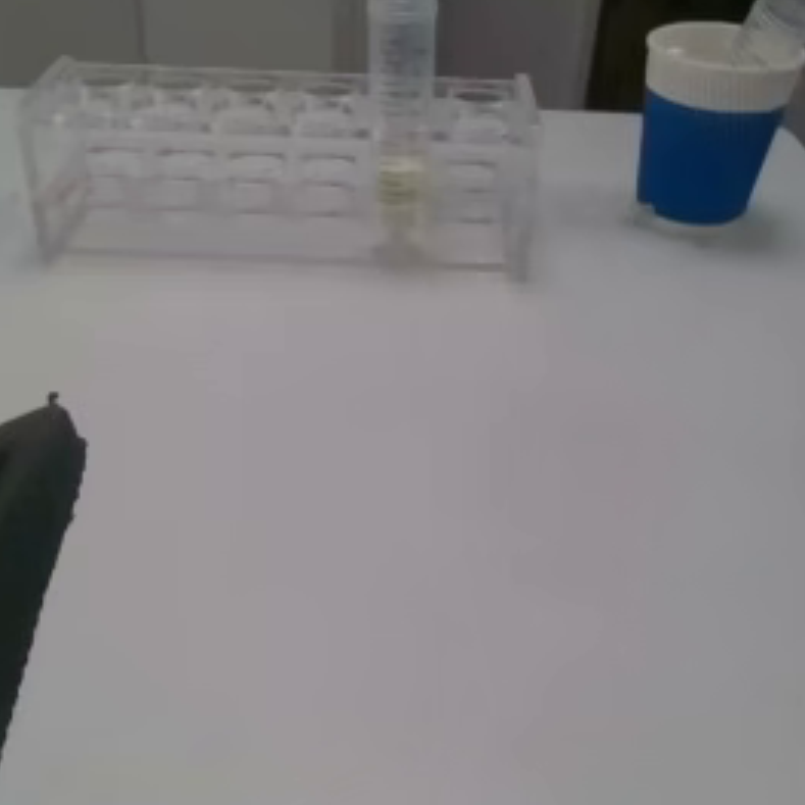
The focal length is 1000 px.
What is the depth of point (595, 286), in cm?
47.9
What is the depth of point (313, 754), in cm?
27.0
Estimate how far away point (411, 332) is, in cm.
44.2
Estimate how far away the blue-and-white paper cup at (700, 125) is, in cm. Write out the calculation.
Real size ≈ 10.0 cm
Opposite edges: (670, 218), (734, 26)
Size in pixels = √((734 - 670)² + (218 - 26)²) = 202 px
Distance from the camera = focal length · real size / size in pixels = 1000 · 10.0 / 202 = 49.5 cm
